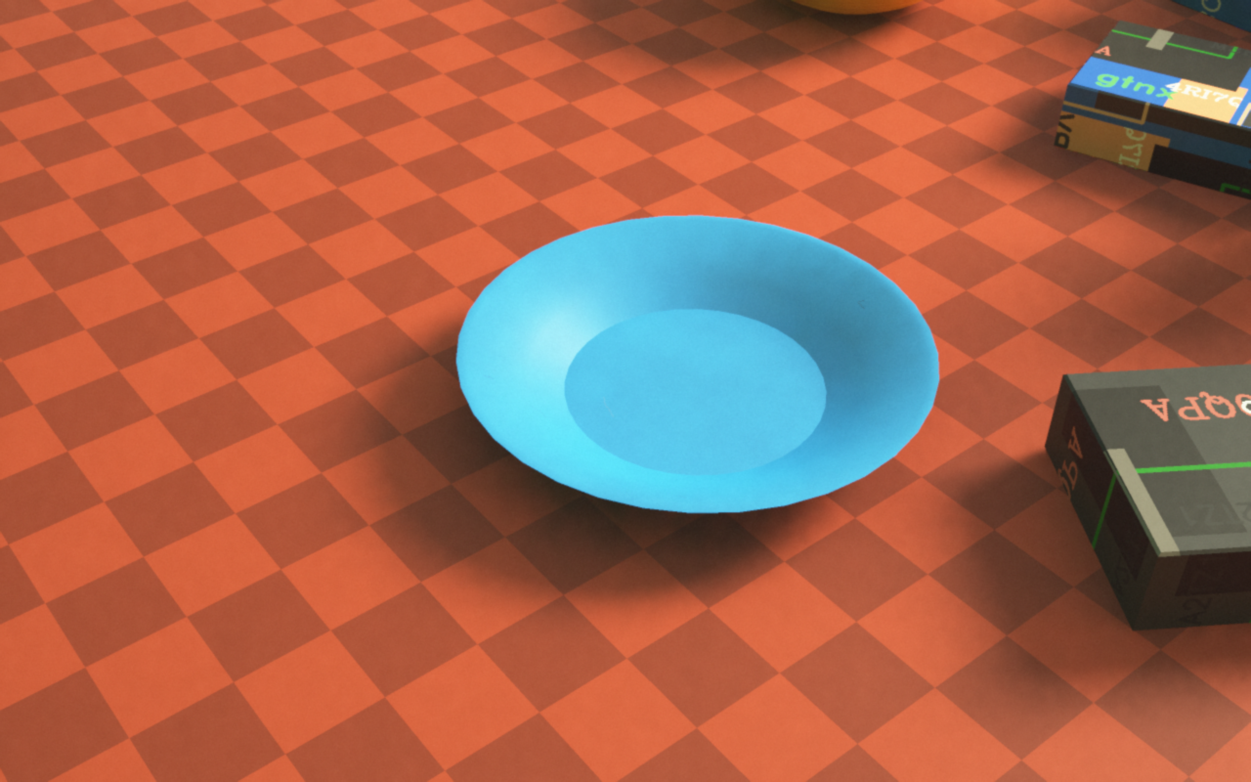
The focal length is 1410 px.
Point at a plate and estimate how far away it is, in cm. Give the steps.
Pixel: (698, 364)
Endpoints: (456, 364), (937, 364)
Apparent span = 937 - 456 = 481 px
Actual span ≈ 14.5 cm
Distance = focal length × actual span / apparent span = 1410 × 14.5 / 481 = 42.5 cm
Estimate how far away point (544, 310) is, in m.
0.460
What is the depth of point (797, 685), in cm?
35.7
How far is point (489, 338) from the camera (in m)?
0.440
